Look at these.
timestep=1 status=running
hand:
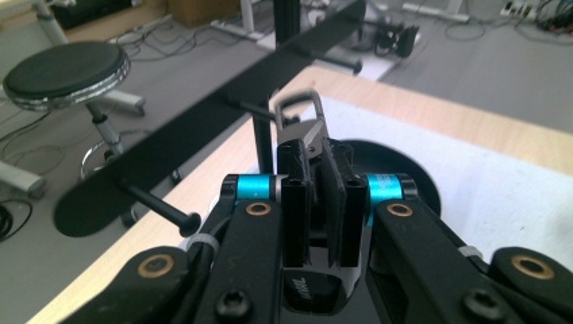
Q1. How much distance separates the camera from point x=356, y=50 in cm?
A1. approx. 177.7 centimeters

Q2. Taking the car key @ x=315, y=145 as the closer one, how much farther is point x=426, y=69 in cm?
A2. approx. 154.6 centimeters

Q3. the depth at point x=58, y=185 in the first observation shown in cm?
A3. approx. 116.3 centimeters

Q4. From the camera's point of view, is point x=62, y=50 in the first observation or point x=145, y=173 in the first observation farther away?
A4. point x=62, y=50 in the first observation

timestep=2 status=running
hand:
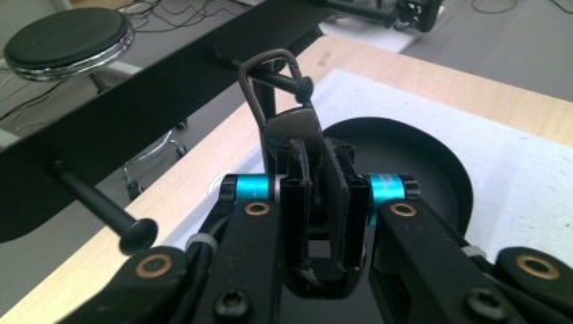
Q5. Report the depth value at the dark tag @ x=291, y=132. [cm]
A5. approx. 11.6 centimeters

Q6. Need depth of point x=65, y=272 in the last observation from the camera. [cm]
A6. approx. 26.4 centimeters

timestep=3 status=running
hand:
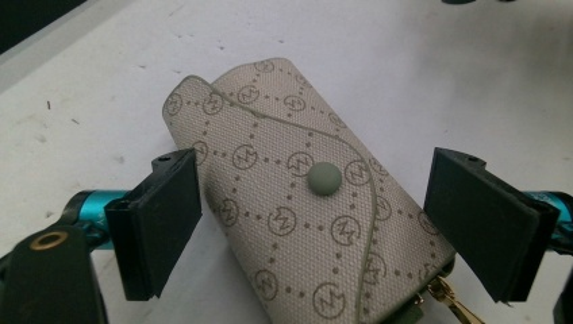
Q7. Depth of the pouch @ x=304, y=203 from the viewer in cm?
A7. approx. 8.4 centimeters

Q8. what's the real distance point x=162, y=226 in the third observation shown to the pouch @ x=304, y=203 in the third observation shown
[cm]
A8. approx. 3.8 centimeters

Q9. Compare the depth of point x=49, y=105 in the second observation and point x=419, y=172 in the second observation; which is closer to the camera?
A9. point x=419, y=172 in the second observation

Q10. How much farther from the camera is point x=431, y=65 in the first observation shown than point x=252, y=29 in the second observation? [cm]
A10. 156.9 centimeters

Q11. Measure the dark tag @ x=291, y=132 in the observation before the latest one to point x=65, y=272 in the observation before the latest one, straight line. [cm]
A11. approx. 27.4 centimeters

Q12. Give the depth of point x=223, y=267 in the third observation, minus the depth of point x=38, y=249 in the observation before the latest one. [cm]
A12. -83.9 centimeters

